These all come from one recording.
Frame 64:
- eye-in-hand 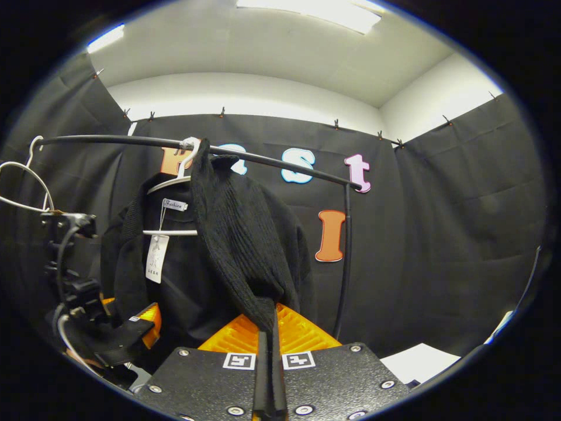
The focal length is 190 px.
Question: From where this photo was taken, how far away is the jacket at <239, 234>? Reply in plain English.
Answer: Depth: 0.162 m.

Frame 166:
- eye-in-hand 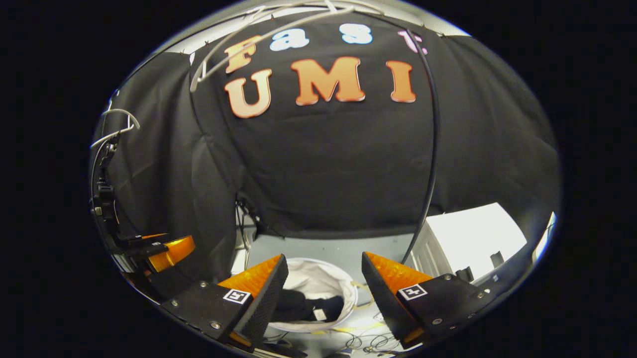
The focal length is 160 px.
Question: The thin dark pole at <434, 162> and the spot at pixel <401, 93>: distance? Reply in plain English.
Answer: Around 0.660 m, point to point.

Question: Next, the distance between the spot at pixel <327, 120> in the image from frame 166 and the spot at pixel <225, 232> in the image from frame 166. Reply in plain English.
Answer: ~1.143 m

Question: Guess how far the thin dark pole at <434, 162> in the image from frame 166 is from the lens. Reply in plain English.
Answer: The thin dark pole at <434, 162> in the image from frame 166 sits about 0.368 m away.

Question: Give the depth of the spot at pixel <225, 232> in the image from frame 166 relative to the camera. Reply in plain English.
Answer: Looks like 1.009 m.

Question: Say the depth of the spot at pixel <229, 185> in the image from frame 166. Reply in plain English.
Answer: The depth is 1.041 m.

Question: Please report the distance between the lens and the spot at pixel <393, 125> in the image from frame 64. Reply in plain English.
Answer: Depth: 1.936 m.

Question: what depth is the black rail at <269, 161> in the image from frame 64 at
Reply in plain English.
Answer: Depth: 0.386 m.

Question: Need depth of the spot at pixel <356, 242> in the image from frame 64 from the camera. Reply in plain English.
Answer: Estimated at 1.058 m.

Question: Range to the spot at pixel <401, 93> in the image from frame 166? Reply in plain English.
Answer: Somewhere near 0.714 m.

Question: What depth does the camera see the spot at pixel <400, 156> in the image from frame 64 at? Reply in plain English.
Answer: Roughly 1.312 m from the viewpoint.

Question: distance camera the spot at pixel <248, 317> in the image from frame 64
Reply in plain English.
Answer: 0.106 m.

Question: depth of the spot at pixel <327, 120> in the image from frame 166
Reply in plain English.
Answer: Approximately 0.843 m.

